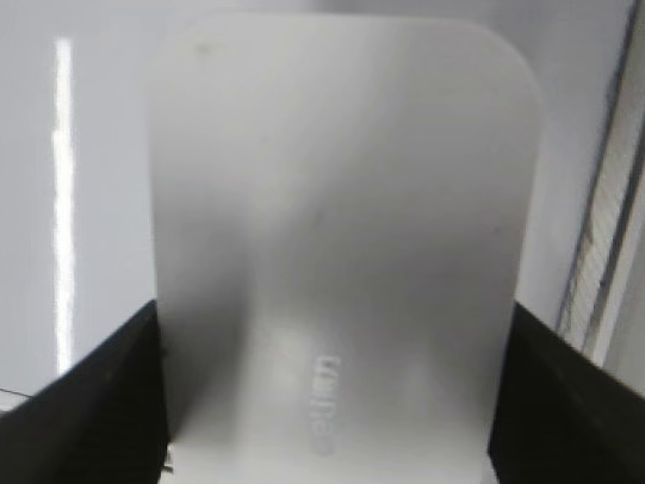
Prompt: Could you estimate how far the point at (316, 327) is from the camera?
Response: 100 mm or so.

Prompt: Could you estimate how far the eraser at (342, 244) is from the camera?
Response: 95 mm or so.

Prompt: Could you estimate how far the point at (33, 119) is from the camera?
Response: 222 mm or so.

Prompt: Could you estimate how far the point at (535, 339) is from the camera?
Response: 99 mm or so.

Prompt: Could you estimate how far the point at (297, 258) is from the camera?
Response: 96 mm or so.

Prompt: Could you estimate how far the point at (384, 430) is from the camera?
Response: 109 mm or so.

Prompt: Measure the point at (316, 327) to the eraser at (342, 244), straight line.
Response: The distance is about 16 mm.

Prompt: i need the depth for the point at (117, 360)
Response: About 92 mm.

